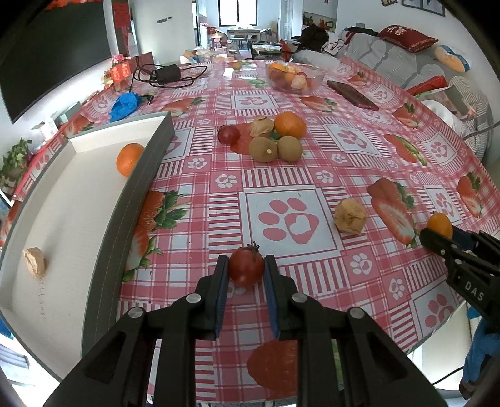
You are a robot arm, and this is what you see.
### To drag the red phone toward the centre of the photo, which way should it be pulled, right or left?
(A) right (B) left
B

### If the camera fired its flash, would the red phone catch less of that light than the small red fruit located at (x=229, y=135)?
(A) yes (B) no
A

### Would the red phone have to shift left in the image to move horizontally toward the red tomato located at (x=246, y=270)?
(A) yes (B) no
A

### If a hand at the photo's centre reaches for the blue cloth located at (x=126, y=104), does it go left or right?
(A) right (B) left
B

